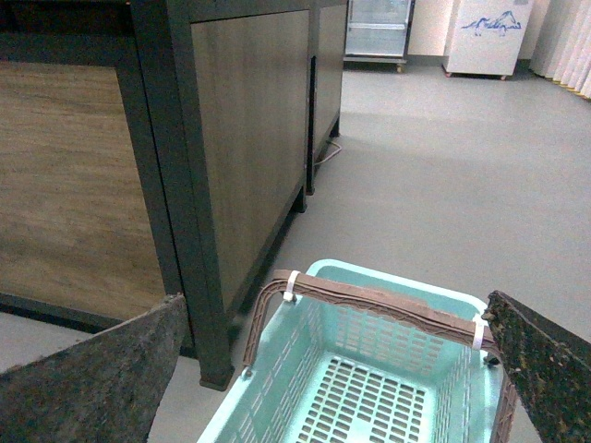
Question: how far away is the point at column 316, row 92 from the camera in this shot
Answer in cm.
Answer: 110.6 centimeters

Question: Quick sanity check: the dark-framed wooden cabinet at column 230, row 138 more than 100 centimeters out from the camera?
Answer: no

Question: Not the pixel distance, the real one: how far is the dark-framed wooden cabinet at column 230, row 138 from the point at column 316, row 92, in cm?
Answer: 65.4 centimeters

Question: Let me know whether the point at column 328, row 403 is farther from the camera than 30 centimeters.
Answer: yes

